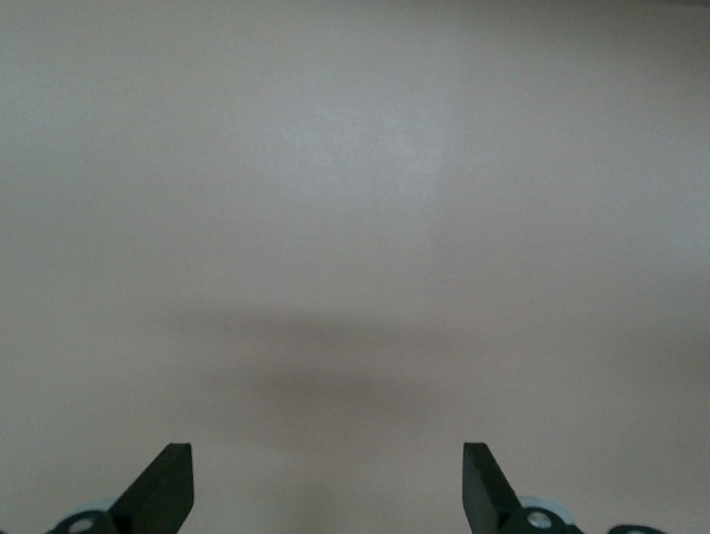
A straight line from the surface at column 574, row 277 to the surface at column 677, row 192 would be 174 millimetres long.
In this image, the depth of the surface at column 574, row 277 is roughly 615 millimetres.
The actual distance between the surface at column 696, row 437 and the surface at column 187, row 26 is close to 884 millimetres.
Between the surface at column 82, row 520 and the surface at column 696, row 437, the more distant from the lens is the surface at column 696, row 437.
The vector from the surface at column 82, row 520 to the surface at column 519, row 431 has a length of 635 millimetres.
